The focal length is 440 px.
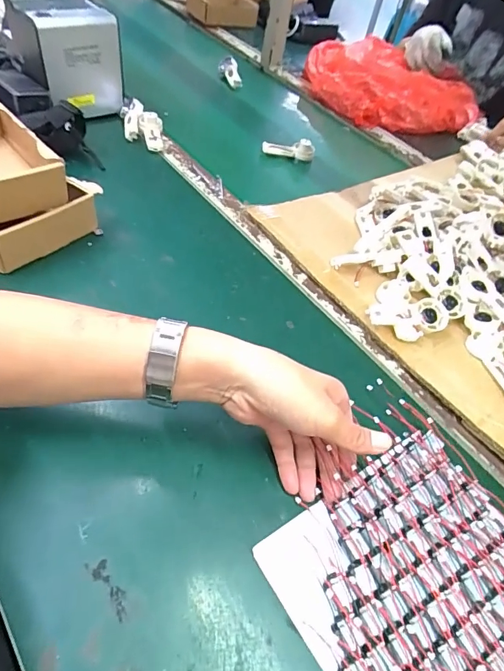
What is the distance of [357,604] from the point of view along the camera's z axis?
1.057 feet

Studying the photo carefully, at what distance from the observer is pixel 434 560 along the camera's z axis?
0.350 m

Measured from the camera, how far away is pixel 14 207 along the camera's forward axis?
0.485 metres

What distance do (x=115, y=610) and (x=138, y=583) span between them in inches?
0.88

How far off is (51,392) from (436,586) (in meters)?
0.330

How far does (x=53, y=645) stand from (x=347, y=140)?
3.158 feet

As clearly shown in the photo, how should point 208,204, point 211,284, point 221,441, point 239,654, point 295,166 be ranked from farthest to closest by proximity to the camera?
point 295,166 → point 208,204 → point 211,284 → point 221,441 → point 239,654

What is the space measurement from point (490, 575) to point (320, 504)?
14.1 centimetres

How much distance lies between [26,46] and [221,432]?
0.678 meters

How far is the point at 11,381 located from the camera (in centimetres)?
31.5

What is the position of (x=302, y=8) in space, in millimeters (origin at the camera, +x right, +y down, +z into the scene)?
(152, -991, 1324)

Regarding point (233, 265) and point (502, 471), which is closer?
point (502, 471)

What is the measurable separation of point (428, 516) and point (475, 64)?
46.86 inches

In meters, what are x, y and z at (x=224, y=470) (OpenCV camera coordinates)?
(-0.025, 0.122, 0.397)

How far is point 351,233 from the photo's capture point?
0.675 metres

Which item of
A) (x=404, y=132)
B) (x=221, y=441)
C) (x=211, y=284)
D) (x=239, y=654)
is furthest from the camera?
(x=404, y=132)

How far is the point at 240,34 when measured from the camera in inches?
50.86

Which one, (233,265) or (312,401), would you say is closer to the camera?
(312,401)

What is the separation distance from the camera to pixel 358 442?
337 millimetres

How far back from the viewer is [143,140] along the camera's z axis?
71.2 centimetres

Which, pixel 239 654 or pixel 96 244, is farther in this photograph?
pixel 96 244

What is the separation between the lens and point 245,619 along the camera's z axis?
12.59 inches

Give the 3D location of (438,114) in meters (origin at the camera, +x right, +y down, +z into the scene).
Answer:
(0.410, -0.485, 0.961)
